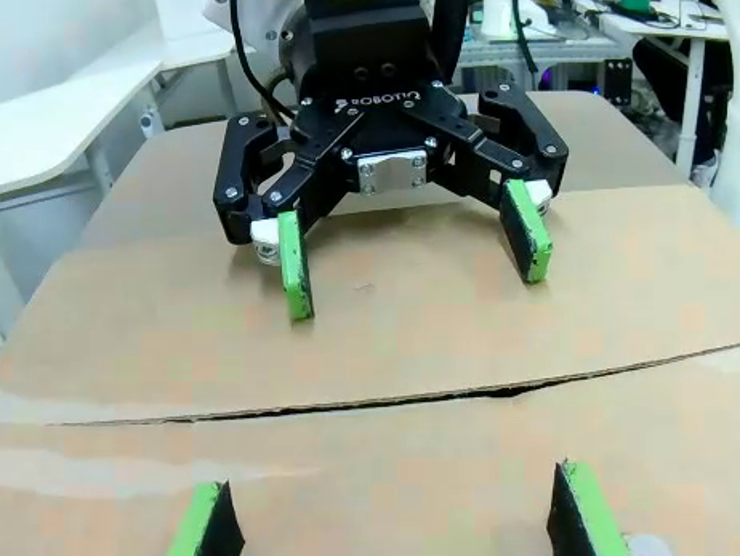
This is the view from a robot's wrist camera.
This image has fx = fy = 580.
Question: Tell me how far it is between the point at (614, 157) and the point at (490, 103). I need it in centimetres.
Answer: 32.7 centimetres.

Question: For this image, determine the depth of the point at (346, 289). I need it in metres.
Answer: 0.239 metres.

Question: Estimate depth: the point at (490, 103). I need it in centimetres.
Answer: 27.0 centimetres.

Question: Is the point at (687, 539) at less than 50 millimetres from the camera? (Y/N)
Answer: N.

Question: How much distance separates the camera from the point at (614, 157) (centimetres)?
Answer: 53.7 centimetres.

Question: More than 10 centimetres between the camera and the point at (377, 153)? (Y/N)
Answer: Y.

